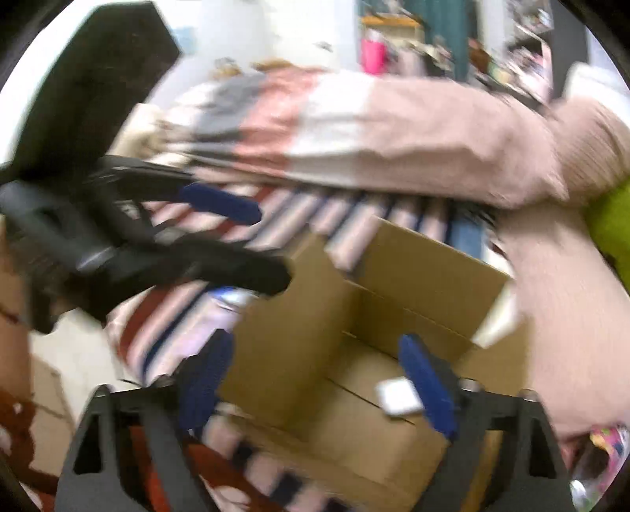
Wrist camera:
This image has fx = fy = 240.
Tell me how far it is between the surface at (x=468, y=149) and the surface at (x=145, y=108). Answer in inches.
39.5 in.
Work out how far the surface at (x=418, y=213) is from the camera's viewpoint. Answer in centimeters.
46.4 cm.
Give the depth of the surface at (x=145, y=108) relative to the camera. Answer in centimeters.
58.3 cm.
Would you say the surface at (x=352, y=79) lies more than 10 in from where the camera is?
Yes.
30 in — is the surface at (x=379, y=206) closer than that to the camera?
Yes.
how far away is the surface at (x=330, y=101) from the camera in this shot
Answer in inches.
18.7 in.
